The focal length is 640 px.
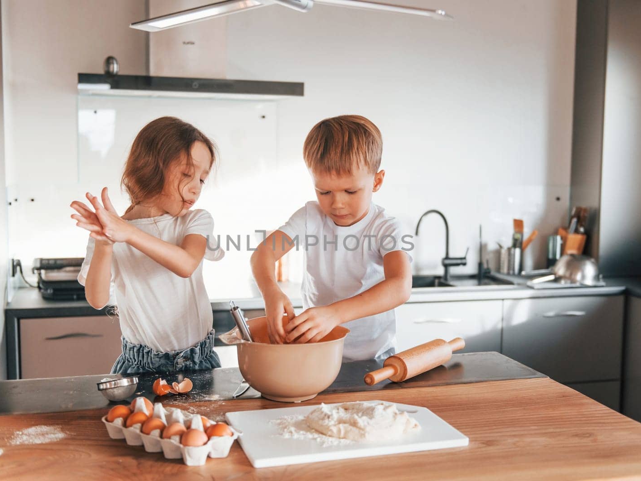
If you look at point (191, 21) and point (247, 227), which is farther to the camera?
point (247, 227)

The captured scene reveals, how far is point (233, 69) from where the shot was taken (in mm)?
2767

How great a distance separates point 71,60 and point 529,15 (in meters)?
2.12

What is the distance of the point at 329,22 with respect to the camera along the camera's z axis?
9.40 feet

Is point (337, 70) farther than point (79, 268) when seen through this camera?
Yes

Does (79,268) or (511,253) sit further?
(511,253)

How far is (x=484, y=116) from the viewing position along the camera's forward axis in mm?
3080

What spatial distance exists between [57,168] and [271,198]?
0.91 m

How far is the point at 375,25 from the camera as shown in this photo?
2906 millimetres

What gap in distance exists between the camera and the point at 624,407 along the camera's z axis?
9.18 ft

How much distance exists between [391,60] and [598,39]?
3.28ft

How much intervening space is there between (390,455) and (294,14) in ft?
7.57

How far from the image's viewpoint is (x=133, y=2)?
104 inches

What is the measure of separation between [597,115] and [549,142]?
25 centimetres

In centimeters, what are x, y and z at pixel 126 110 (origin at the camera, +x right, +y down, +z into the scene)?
(-79, -53, 258)

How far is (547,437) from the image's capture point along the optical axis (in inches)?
39.5

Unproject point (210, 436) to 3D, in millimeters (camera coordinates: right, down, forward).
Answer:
(-156, 279, 901)

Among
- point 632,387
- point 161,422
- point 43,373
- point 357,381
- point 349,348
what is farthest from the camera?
point 632,387

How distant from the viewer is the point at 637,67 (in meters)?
3.05

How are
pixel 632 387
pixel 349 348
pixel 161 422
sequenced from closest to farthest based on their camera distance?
pixel 161 422, pixel 349 348, pixel 632 387

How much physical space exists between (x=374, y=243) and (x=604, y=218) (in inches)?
77.9

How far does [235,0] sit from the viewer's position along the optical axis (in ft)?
4.11

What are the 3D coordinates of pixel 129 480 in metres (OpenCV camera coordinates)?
(-0.25, 0.32, 0.83)
